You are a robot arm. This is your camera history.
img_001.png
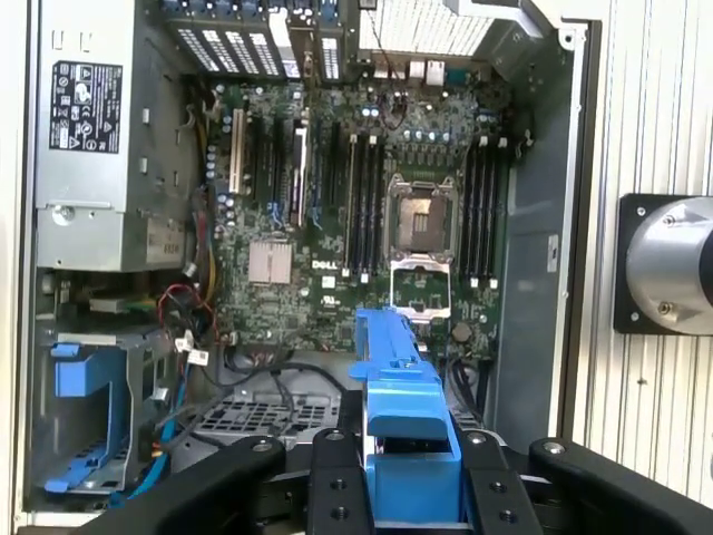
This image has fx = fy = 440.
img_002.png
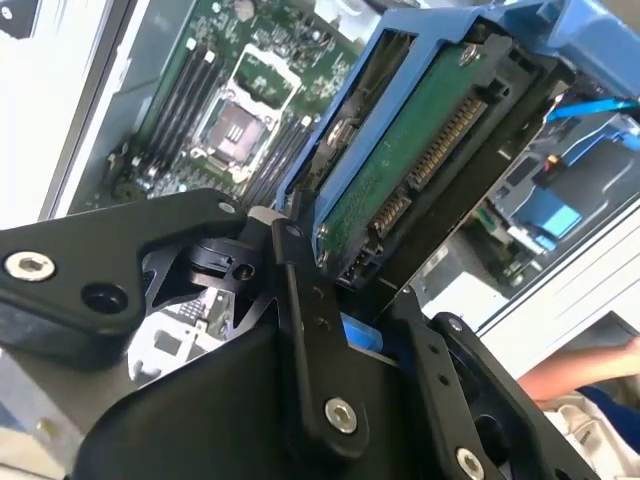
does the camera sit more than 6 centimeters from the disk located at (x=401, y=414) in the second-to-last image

Yes

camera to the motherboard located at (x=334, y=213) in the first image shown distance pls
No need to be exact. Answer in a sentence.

The distance from the camera to the motherboard located at (x=334, y=213) in the first image shown is 47 centimeters.

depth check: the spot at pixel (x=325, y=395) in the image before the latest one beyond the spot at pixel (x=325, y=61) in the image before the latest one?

Yes

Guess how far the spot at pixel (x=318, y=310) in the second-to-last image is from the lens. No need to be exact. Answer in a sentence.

The camera depth at the spot at pixel (x=318, y=310) in the second-to-last image is 47 centimeters.

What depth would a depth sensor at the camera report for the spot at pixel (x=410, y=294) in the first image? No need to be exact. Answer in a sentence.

The spot at pixel (x=410, y=294) in the first image is at a depth of 47 centimeters.

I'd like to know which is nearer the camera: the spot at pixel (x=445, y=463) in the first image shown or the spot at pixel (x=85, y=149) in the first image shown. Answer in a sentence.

Out of the spot at pixel (x=445, y=463) in the first image shown and the spot at pixel (x=85, y=149) in the first image shown, closest to the camera is the spot at pixel (x=445, y=463) in the first image shown.

